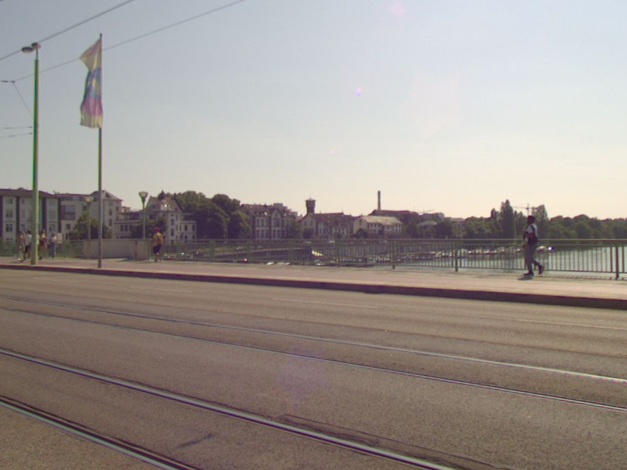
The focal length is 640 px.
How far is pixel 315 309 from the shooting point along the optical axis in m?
12.9

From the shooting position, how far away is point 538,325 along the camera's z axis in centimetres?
1064

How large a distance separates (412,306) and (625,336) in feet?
16.7

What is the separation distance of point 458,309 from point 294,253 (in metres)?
13.5

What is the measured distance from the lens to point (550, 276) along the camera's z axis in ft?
62.3

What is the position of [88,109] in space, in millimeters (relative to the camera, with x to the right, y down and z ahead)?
(-9627, -5223, 26725)

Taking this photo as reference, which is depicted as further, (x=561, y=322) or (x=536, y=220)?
(x=536, y=220)

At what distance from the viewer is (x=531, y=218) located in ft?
62.1

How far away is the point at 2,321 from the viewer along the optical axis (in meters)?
10.2

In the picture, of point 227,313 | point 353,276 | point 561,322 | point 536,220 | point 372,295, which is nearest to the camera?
point 561,322

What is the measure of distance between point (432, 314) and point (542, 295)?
11.5 ft

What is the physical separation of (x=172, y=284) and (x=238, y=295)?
5179mm

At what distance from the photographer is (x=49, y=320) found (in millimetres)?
10554

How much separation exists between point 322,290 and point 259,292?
1.99 metres

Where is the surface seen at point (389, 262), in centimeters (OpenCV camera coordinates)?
(271, 97, 2299)

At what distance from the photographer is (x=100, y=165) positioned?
2720 cm

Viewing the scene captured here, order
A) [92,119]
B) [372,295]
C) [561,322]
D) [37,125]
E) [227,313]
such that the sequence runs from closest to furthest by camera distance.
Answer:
[561,322] → [227,313] → [372,295] → [92,119] → [37,125]

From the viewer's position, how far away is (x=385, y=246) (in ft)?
75.8

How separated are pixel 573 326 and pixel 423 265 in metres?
11.6

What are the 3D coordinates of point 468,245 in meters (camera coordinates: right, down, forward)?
(5.07, 0.32, 21.10)

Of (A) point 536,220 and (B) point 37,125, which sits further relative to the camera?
(B) point 37,125

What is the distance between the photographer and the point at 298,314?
11.9 m

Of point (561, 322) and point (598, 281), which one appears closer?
point (561, 322)
